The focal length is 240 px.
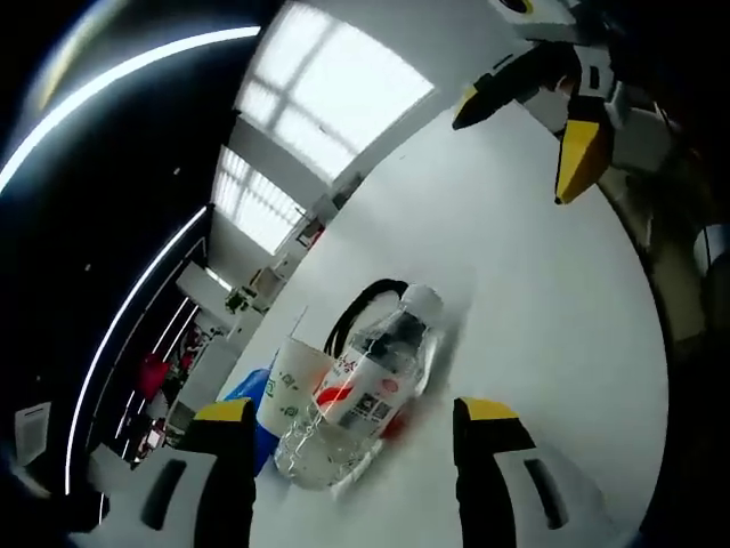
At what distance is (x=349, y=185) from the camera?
2.512 metres

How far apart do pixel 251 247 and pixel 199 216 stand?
4.879 ft

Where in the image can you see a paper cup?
(289, 384)

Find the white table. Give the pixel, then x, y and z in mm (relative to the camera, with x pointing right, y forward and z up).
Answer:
(548, 297), at (163, 164, -6)

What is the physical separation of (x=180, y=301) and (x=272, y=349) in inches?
222.96

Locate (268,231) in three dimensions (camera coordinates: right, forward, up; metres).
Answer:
(-1.760, 4.301, 1.132)

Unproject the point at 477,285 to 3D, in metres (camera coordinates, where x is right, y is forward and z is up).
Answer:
(0.130, 0.248, 0.005)

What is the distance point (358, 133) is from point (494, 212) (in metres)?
2.371

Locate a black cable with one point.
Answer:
(359, 303)

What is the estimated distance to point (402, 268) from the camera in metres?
0.418

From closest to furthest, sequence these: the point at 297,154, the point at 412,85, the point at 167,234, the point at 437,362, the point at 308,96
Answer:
the point at 437,362 → the point at 412,85 → the point at 308,96 → the point at 297,154 → the point at 167,234

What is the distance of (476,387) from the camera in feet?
0.571

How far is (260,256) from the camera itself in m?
5.030

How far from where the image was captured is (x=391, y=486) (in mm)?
160

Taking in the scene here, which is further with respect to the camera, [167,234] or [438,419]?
[167,234]

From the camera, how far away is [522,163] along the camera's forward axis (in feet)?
0.979

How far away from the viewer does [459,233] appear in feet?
1.117

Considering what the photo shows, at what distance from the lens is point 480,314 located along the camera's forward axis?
22.0cm

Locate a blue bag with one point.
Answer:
(243, 387)

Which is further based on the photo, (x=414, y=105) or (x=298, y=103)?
(x=298, y=103)

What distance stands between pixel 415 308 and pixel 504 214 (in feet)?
0.655

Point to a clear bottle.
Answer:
[359, 394]
